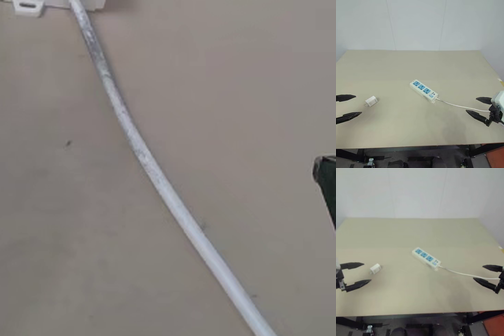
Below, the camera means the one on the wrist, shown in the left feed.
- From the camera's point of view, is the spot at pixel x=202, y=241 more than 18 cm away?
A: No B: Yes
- B
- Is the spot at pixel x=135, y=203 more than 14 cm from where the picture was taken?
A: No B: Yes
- B
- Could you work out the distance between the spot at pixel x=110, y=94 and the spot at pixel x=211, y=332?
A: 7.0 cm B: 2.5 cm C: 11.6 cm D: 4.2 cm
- C
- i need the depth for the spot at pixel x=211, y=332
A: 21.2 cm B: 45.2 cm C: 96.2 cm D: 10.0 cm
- A
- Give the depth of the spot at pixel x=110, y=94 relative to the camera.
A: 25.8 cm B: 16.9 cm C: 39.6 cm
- A
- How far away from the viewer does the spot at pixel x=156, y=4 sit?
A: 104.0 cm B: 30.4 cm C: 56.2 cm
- B
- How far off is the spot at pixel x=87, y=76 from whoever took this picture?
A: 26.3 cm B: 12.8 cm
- A
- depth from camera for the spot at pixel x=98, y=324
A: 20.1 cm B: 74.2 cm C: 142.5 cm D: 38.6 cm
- A
